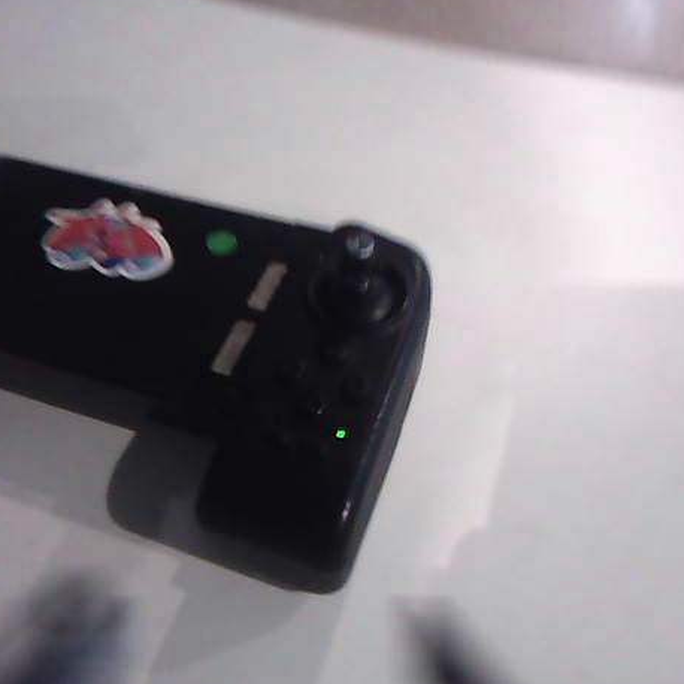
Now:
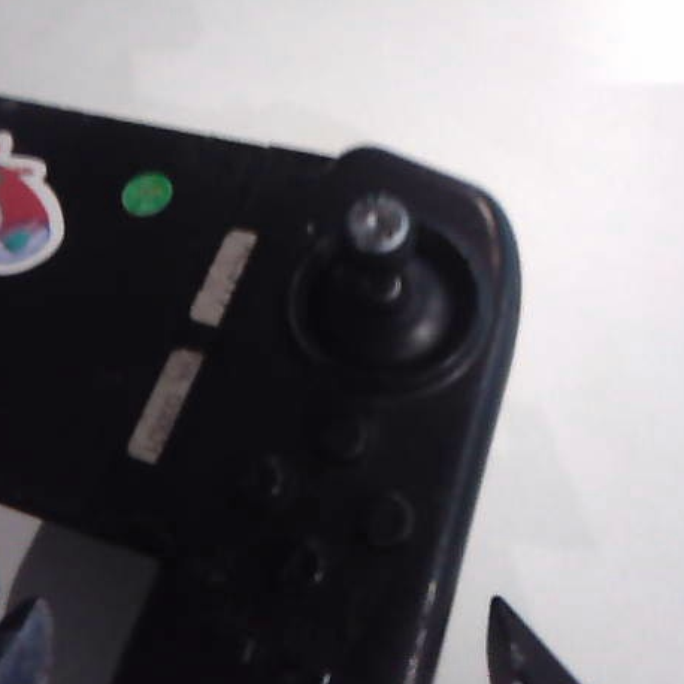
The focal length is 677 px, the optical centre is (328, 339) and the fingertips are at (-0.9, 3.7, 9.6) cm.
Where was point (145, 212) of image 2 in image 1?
[221, 252]
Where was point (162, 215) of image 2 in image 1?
[230, 255]
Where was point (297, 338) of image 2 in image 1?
[314, 306]
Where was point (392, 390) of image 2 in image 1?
[362, 333]
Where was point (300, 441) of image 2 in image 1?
[313, 354]
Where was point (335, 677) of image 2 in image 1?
[328, 447]
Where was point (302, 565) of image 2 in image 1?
[312, 404]
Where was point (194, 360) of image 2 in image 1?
[250, 326]
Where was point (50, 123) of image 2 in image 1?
[161, 202]
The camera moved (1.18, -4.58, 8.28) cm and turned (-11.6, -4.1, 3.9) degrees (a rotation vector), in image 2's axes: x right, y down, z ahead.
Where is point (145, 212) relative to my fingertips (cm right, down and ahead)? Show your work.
Same point in image 1: (221, 252)
Lens distortion: small
Without the rotation = (221, 252) rotated by (11.6, 4.1, -3.9) degrees = (256, 115)
Disparity in x = 256 - 145 = 111 px
Pixels from centre = 256 - 328 = -72 px
Depth = (focal length · move right - pixels from centre · move ahead) / disparity = (677 · 1.18 - (-72) · 8.28) / 111 = (798.86 - (-596.16)) / 111 = 1395.02 / 111 = 12.6 cm
Right of the camera = (x - centre x) · depth / focal length = (145 - 328) · 12.6 / 677 = -3.4 cm
Down from the camera = (y - centre y) · depth / focal length = (212 - 339) · 12.6 / 677 = -2.4 cm
Offset = (right, down, depth) - fingertips = (-3.4, -2.4, 12.6) - (-0.9, 3.7, 9.6) = (-2.5, -6.1, 3.0) cm
Between the fingers? no
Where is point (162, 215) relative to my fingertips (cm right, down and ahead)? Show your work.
Same point in image 1: (230, 255)
Lens distortion: small
Without the rotation = (230, 255) rotated by (11.6, 4.1, -3.9) degrees = (265, 117)
Disparity in x = 265 - 162 = 103 px
Pixels from centre = 265 - 328 = -63 px
Depth = (focal length · move right - pixels from centre · move ahead) / disparity = (677 · 1.18 - (-63) · 8.28) / 103 = (798.86 - (-521.64)) / 103 = 1320.5 / 103 = 12.8 cm
Right of the camera = (x - centre x) · depth / focal length = (162 - 328) · 12.8 / 677 = -3.1 cm
Down from the camera = (y - centre y) · depth / focal length = (215 - 339) · 12.8 / 677 = -2.3 cm
Offset = (right, down, depth) - fingertips = (-3.1, -2.3, 12.8) - (-0.9, 3.7, 9.6) = (-2.2, -6.0, 3.2) cm
Between the fingers? no
